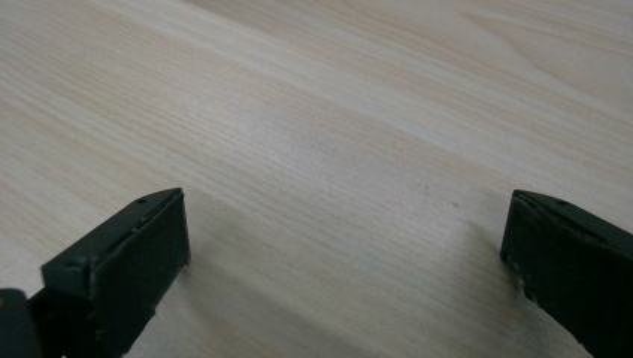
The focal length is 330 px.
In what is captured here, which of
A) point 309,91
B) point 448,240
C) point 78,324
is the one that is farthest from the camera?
point 309,91

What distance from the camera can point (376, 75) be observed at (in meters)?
0.13

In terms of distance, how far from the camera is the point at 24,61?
0.14 metres

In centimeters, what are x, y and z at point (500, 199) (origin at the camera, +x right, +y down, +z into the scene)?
(6.1, 0.7, 10.6)

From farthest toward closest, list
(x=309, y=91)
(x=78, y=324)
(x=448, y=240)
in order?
(x=309, y=91)
(x=448, y=240)
(x=78, y=324)

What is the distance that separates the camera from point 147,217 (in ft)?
0.22

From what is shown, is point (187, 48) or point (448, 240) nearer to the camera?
point (448, 240)

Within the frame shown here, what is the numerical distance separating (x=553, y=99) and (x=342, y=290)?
108mm

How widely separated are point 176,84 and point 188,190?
47 millimetres

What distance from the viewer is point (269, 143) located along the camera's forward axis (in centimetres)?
11.6

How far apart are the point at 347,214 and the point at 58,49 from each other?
141 mm

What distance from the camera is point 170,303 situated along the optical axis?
0.09m

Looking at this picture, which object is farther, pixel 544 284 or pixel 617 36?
pixel 617 36

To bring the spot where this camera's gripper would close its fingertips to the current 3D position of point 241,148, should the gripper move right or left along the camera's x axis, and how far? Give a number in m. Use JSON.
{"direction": "left", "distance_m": 0.035}

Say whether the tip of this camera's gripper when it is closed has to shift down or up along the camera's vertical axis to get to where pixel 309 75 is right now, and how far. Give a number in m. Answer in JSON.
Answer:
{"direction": "up", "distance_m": 0.048}

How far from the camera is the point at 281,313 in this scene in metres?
0.09

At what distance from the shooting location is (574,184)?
4.26 inches

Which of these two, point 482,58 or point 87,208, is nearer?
point 87,208

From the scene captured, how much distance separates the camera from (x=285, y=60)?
0.435 ft

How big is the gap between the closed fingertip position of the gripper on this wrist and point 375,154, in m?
0.02

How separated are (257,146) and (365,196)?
41 millimetres

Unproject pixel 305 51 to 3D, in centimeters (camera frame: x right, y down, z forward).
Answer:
(-0.4, -5.3, 13.5)

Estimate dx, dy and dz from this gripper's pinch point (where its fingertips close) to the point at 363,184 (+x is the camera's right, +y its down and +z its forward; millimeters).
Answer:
(7, -5, -3)

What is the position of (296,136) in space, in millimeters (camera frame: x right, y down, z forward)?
(-7, -15, 117)

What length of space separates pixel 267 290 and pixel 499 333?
66 millimetres

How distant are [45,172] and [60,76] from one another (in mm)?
45

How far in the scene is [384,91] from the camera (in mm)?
125
